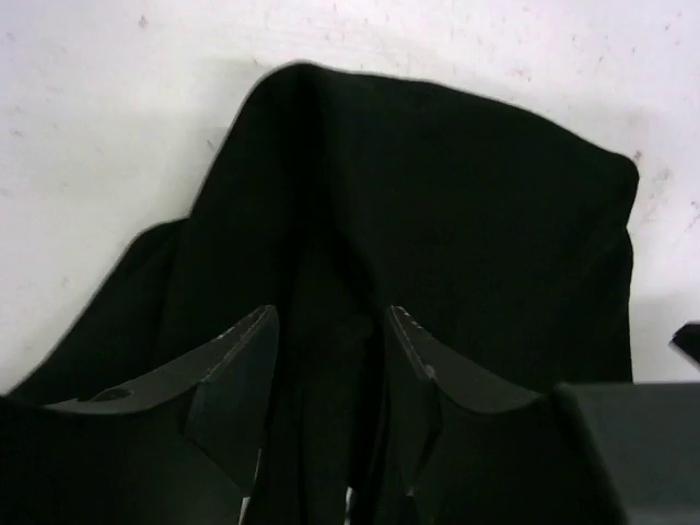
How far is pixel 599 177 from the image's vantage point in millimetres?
282

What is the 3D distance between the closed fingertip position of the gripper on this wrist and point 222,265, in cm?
7.8

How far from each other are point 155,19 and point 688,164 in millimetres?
384

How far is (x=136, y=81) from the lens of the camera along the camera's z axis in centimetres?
20.1

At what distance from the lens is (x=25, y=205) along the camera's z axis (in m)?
0.185

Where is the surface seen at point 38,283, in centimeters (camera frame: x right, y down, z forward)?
(-13.4, 0.7, 18.6)

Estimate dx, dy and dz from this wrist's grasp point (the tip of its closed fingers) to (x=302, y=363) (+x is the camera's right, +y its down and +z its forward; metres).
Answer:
(-0.016, 0.033, 0.072)

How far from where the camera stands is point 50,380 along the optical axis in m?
0.176

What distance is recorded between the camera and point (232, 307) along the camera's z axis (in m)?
0.208

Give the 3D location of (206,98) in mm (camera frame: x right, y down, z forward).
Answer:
(-68, -84, 211)

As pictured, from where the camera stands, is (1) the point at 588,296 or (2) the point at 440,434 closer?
(2) the point at 440,434

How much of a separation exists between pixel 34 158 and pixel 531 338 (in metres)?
0.283

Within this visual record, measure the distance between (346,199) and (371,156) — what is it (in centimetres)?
3.0

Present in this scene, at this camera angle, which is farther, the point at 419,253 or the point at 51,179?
the point at 419,253

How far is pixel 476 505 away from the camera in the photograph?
2.38 inches

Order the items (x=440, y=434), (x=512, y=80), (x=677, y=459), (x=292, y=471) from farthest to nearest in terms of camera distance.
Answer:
(x=512, y=80) > (x=292, y=471) > (x=440, y=434) > (x=677, y=459)

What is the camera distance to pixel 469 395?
0.232ft

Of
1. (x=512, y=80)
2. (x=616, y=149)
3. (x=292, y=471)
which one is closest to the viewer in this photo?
(x=292, y=471)

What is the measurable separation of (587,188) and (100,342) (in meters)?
0.296

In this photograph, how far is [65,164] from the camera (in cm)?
19.0

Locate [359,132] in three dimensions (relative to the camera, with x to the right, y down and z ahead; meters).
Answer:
(0.009, -0.068, 0.215)

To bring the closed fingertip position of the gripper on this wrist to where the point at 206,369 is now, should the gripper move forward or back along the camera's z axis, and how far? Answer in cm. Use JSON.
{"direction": "back", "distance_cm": 6.1}

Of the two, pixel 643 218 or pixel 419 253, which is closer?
pixel 419 253

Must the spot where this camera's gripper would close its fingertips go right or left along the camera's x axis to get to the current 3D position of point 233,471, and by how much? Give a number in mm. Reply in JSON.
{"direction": "left", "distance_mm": 20}

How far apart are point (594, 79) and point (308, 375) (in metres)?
0.283

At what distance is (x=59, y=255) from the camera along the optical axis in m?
0.189

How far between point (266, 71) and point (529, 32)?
183 mm
